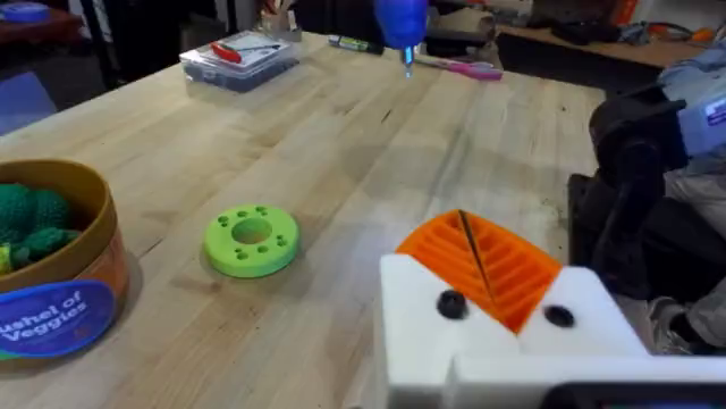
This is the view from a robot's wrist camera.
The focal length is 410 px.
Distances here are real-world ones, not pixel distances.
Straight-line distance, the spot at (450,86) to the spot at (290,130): 35 centimeters.
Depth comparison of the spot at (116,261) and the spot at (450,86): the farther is the spot at (450,86).
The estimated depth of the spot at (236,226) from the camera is 40 centimeters.
